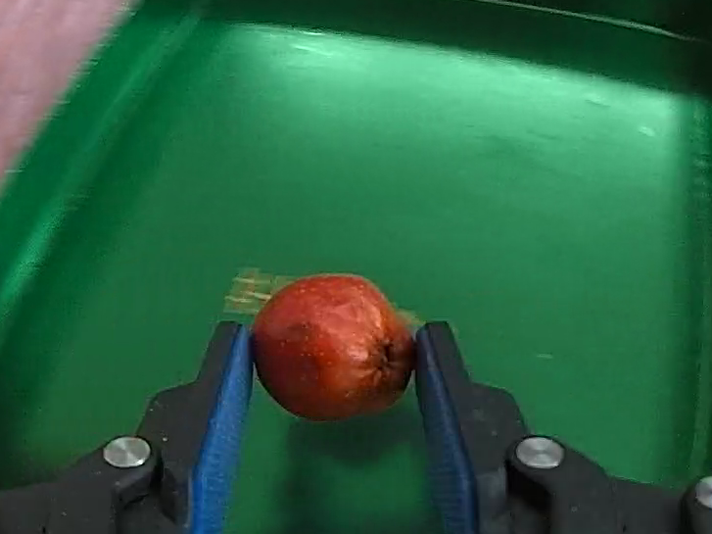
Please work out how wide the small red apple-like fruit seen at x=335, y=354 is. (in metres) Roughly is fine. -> 0.03 meters.
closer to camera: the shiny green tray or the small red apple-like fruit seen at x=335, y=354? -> The small red apple-like fruit.
